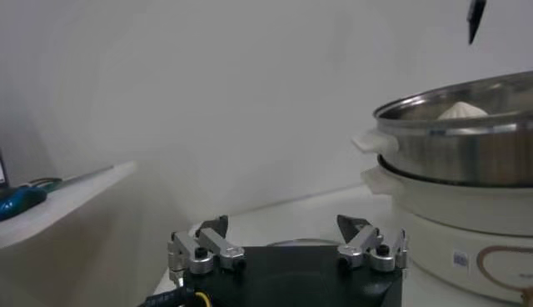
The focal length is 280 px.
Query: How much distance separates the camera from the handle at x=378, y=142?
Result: 35.8 centimeters
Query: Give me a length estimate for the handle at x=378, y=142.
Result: 6.1 centimeters
